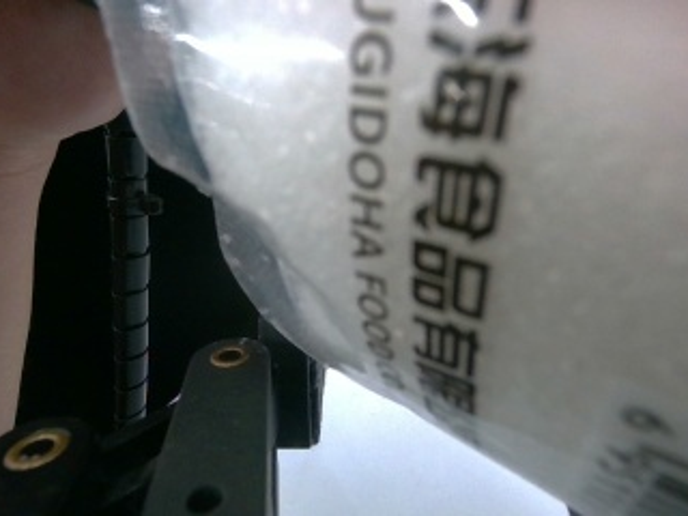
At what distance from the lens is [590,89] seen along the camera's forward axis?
0.046 metres

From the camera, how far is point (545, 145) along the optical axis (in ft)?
0.161

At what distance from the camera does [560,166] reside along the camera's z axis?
0.049 metres

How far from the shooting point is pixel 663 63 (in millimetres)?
42

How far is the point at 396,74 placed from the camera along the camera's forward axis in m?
0.055

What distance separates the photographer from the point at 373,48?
5.6cm

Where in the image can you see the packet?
(568, 216)
